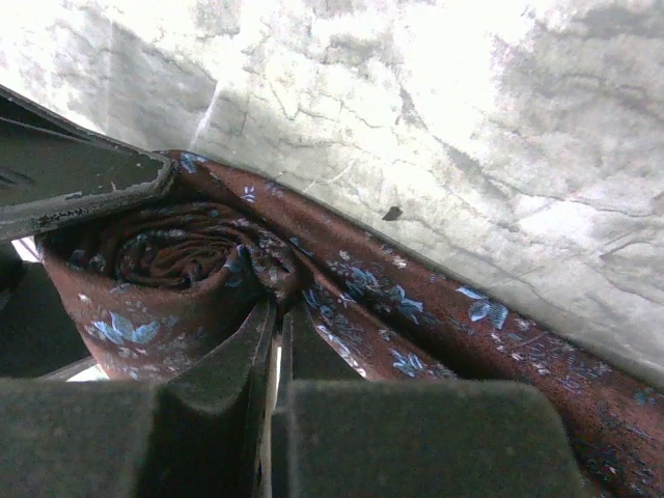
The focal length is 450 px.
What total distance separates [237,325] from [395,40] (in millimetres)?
85

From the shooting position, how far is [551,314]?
9.4cm

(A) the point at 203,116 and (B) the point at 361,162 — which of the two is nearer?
(B) the point at 361,162

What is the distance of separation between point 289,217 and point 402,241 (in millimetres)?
32

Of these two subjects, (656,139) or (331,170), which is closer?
(656,139)

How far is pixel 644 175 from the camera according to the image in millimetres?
67

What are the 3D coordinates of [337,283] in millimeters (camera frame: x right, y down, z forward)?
(1, 10, 126)

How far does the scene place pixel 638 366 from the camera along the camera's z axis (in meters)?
0.089

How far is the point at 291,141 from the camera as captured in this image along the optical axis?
0.111 m

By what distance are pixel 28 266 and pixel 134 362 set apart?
113mm

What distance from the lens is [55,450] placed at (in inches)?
1.14

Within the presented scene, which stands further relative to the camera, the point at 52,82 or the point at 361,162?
the point at 52,82

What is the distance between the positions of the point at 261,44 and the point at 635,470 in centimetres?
11.8

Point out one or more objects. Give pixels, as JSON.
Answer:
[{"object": "tie", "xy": [173, 260]}]

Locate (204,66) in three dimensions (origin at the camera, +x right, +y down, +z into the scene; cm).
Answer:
(-3.3, -4.7, 11.3)

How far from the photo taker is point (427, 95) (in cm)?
8.0

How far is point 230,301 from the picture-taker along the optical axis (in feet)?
0.404

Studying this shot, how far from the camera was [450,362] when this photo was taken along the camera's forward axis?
114 millimetres
